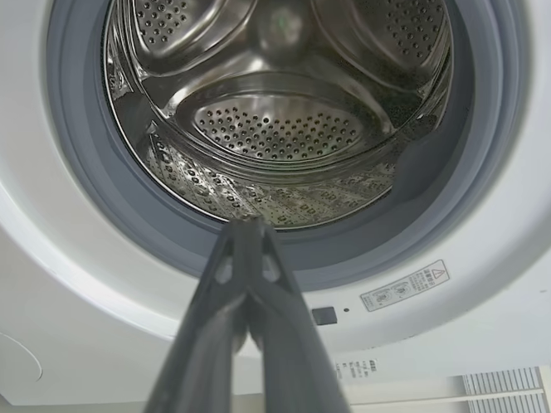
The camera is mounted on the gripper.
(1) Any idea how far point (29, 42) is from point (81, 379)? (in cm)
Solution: About 39.1 cm
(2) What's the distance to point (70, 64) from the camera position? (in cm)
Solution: About 29.4 cm
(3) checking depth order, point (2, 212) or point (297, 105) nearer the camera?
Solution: Point (2, 212)
